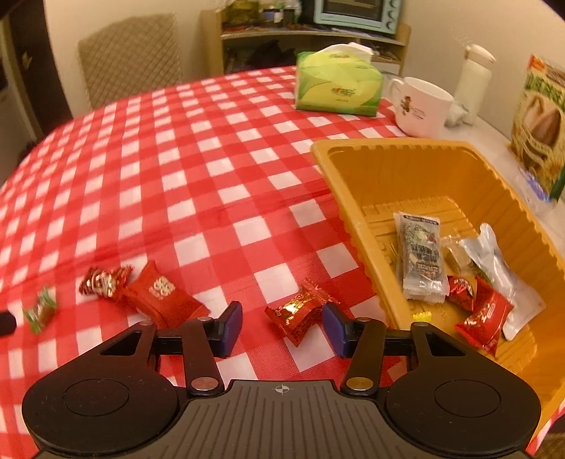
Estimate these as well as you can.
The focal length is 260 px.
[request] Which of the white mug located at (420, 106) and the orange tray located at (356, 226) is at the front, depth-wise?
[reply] The orange tray.
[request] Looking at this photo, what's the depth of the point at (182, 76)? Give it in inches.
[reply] Approximately 41.2 inches.
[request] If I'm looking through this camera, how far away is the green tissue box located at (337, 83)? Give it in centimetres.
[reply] Approximately 33.5 centimetres.
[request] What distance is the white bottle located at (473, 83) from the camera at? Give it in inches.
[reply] Approximately 14.4 inches.
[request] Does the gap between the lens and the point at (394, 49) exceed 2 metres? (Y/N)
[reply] N.
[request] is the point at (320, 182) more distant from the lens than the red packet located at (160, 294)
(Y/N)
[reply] Y.
